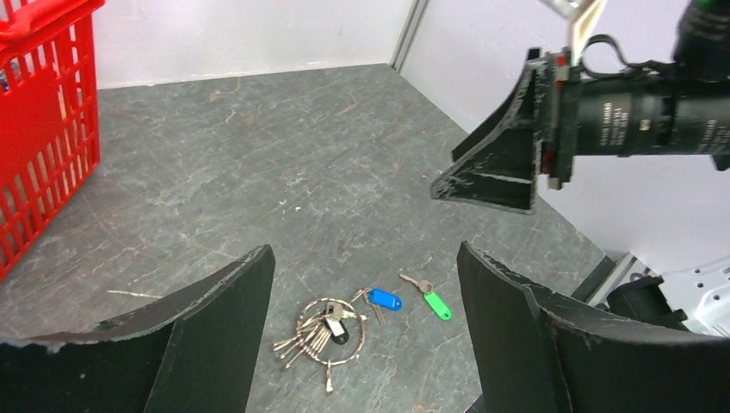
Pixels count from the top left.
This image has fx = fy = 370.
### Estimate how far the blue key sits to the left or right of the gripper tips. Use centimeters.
2.0cm right.

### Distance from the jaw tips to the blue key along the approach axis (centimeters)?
14.2cm.

